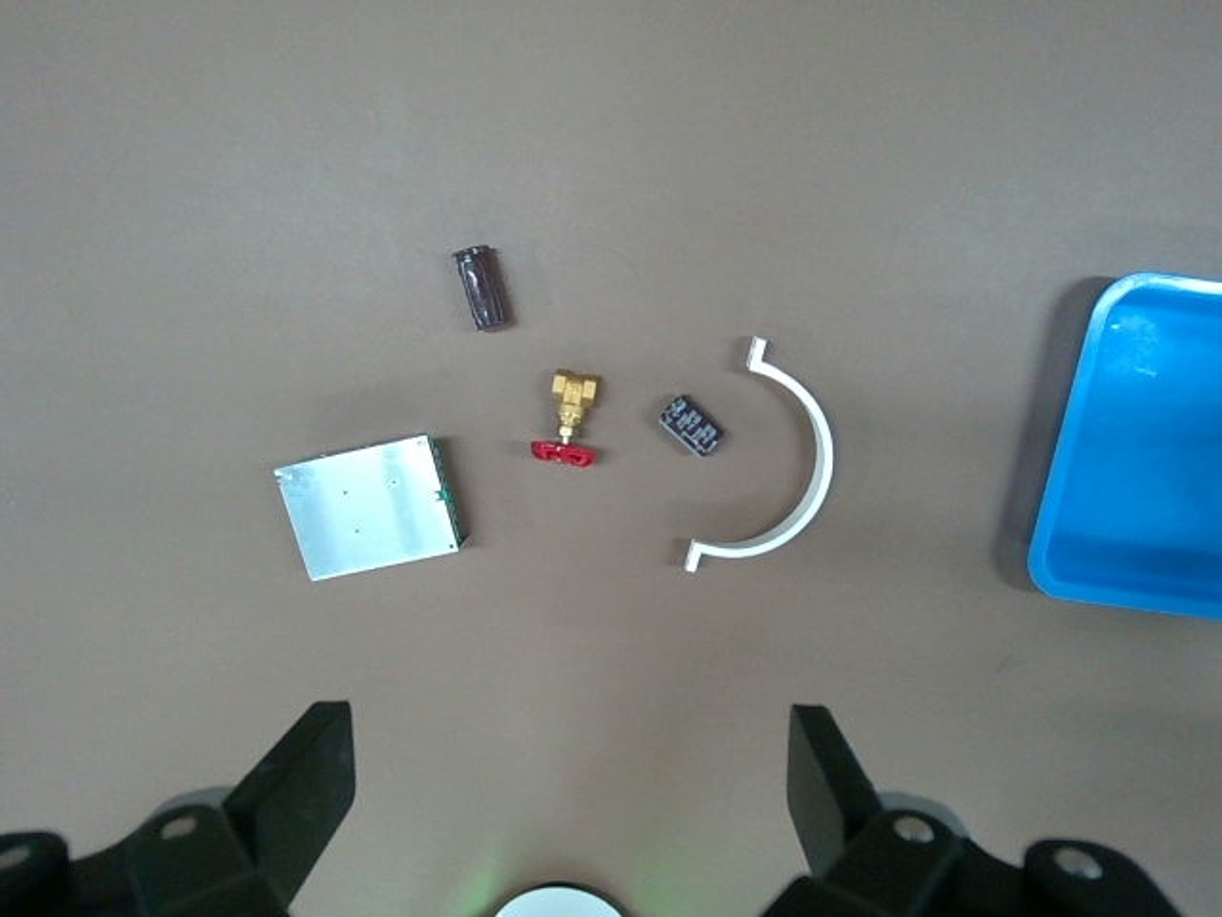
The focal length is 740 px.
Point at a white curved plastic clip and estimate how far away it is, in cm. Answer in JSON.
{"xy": [787, 530], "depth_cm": 60.4}
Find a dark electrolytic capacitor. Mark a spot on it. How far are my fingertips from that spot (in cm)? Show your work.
Where the fingertips would meet: pixel (570, 746), depth ≈ 16.4 cm
Dark electrolytic capacitor: pixel (478, 262), depth ≈ 56.8 cm
Forward = object depth - fingertip depth = 56.8 - 16.4 = 40.4 cm
Right of the fingertips ≈ -9.6 cm
Down from the fingertips ≈ -21.9 cm
Distance = √(forward² + right² + down²) = √(40.4² + (-9.6)² + (-21.9)²) = 46.9 cm
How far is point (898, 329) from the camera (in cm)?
59.2
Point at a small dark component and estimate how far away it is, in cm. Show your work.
Pixel: (684, 421)
Edge pixels: (668, 406), (715, 448)
Apparent size = √((715 - 668)² + (448 - 406)²) = 63 px
True size ≈ 5.0 cm
Distance from the camera = focal length × true size / apparent size = 740 × 5.0 / 63 = 58.7 cm
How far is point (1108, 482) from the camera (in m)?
0.612
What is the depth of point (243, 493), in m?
0.633
